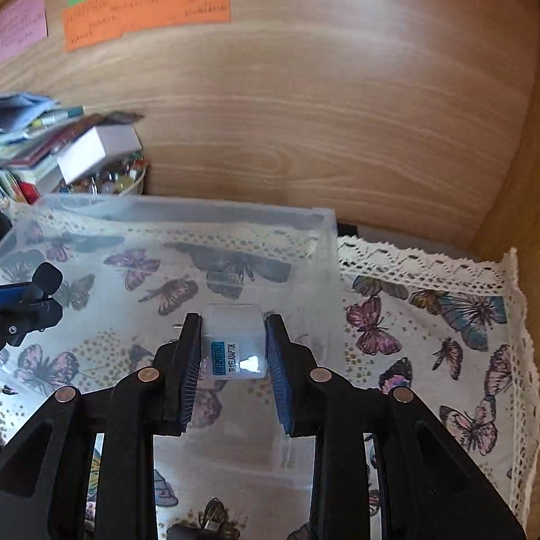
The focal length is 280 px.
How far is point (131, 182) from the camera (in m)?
0.271
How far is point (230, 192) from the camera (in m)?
0.322
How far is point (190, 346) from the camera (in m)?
0.092
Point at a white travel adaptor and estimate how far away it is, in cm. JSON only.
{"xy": [237, 340], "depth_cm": 10.7}
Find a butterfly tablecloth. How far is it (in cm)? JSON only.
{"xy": [439, 318], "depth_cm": 19.2}
